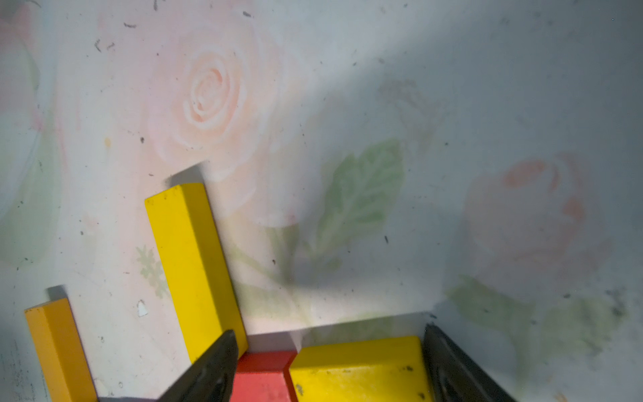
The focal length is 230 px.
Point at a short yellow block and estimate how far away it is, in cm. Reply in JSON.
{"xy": [354, 365], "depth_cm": 9.2}
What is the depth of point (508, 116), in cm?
7.8
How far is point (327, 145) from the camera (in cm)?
10.1
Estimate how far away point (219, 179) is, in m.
0.122
